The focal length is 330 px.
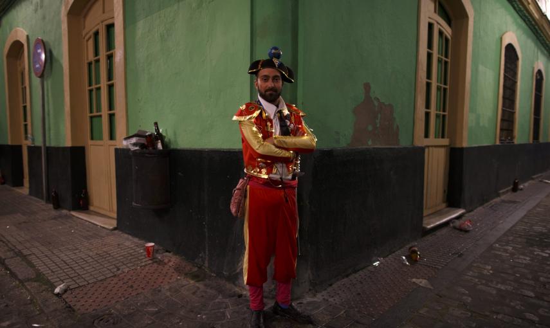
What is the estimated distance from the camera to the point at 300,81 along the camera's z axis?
317 centimetres

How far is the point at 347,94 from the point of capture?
3676 millimetres

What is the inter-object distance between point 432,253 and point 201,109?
11.6 feet

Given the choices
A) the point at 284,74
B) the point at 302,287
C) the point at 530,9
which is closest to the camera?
the point at 284,74

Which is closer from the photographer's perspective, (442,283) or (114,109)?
(442,283)

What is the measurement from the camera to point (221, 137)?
11.6 feet

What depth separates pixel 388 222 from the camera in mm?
4328

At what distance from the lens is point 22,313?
9.70ft

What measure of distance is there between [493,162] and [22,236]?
30.8ft

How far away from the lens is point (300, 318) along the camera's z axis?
2740 mm

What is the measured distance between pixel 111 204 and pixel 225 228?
3281mm

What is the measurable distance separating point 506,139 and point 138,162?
375 inches

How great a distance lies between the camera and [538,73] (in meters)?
11.9

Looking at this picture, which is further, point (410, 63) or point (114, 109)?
point (114, 109)

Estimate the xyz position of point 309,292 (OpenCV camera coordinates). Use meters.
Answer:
(0.34, 1.26, 3.26)

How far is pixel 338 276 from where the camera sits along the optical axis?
359 cm

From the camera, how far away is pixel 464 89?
624 centimetres

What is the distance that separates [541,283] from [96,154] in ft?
22.4

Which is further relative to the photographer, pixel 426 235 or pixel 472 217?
pixel 472 217

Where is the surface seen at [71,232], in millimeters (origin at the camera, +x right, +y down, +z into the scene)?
(-3163, 1066, 5191)

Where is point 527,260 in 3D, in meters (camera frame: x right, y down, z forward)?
(3.18, 1.22, 4.20)

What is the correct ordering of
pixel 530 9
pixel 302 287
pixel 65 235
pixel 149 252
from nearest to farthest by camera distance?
pixel 302 287 → pixel 149 252 → pixel 65 235 → pixel 530 9

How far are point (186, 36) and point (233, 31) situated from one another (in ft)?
2.74
